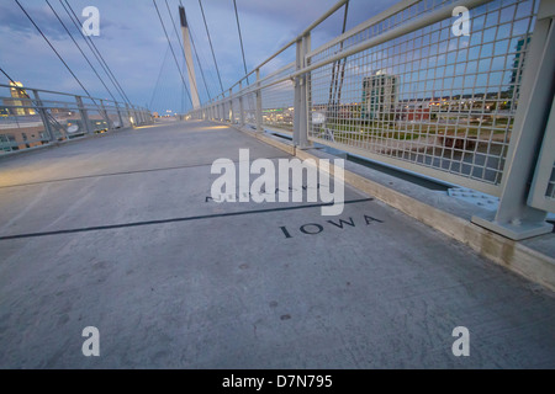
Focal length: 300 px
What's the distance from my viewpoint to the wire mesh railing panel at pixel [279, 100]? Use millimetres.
4655mm
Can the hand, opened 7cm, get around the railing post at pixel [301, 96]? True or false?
False
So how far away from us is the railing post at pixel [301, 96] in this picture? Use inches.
146.6in
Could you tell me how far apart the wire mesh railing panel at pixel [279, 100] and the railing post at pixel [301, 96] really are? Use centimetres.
100.3cm
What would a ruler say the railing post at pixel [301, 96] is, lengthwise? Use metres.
1.411m
